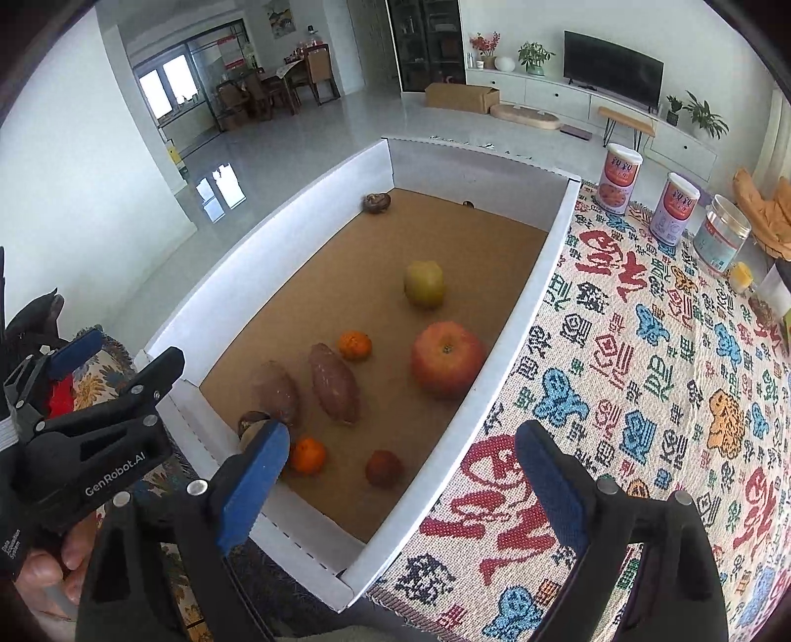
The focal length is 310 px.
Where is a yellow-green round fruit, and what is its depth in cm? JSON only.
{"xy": [424, 284], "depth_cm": 30.6}
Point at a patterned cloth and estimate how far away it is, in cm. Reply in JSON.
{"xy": [652, 373], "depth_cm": 25.1}
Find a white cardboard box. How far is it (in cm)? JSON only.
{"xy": [333, 565], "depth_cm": 14.2}
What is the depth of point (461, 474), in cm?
23.9
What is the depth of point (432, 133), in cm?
189.7
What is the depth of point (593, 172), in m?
1.426
